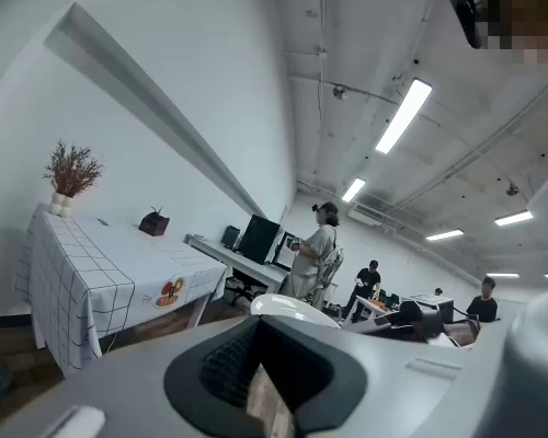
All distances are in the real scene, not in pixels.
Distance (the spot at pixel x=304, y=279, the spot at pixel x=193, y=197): 121 cm
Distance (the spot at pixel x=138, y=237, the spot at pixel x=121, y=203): 32 cm
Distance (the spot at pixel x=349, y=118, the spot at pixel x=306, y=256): 223 cm
